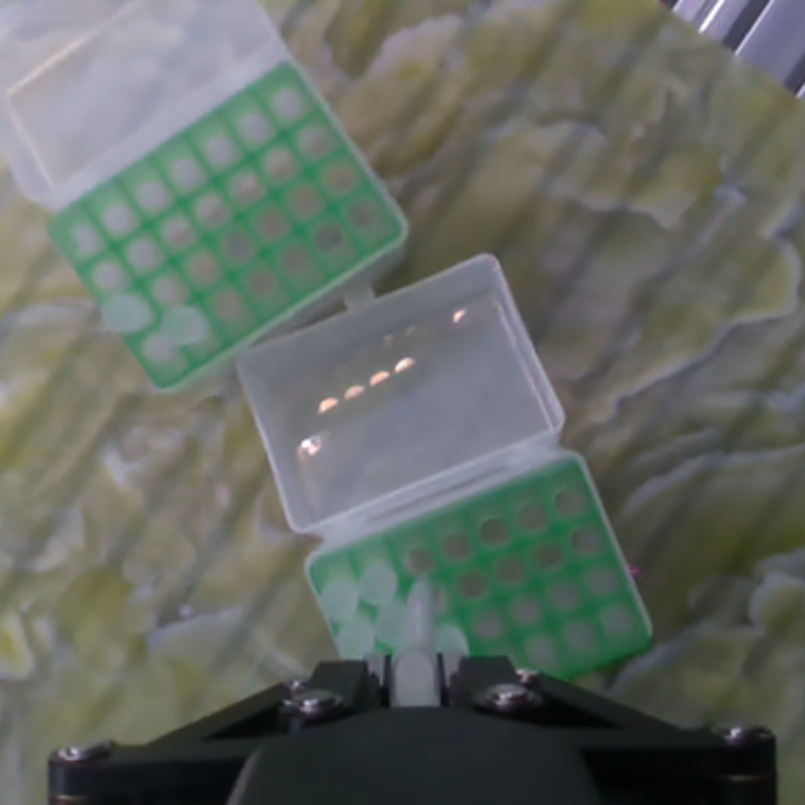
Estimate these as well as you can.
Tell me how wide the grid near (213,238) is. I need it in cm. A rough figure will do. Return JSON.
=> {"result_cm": 8}
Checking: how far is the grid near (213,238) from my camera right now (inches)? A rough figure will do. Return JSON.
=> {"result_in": 16}
